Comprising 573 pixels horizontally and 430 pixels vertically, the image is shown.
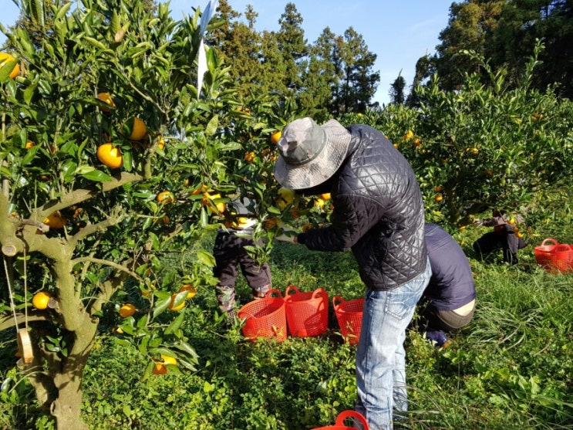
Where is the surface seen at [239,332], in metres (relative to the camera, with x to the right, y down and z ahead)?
(-0.36, 0.90, 2.89)

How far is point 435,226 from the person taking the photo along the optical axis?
239cm

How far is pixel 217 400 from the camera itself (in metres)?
2.27

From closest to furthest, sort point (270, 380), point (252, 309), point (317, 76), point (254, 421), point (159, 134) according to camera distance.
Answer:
point (159, 134) < point (254, 421) < point (270, 380) < point (252, 309) < point (317, 76)

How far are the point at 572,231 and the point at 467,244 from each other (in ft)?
3.95

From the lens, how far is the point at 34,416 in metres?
2.19

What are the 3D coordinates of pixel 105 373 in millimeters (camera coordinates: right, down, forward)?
(-1203, 1050, 2500)

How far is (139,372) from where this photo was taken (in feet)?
8.30

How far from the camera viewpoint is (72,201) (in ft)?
4.07

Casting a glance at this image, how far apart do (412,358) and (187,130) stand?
2068 millimetres

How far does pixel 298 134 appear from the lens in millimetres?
1361

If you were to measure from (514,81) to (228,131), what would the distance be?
65.2ft

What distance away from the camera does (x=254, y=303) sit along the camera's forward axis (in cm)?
311

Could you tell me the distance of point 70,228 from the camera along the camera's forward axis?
5.65 ft

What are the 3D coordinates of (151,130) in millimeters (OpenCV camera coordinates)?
(-455, -283, 1269)

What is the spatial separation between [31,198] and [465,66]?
2334 cm

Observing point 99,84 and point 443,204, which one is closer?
point 99,84

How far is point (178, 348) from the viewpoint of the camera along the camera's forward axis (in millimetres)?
1307

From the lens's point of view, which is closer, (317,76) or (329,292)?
(329,292)

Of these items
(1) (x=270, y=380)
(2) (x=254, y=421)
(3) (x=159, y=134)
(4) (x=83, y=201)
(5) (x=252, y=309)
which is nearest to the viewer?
(3) (x=159, y=134)

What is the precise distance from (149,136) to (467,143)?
250 cm

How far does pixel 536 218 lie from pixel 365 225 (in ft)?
7.30

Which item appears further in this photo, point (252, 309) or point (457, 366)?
point (252, 309)
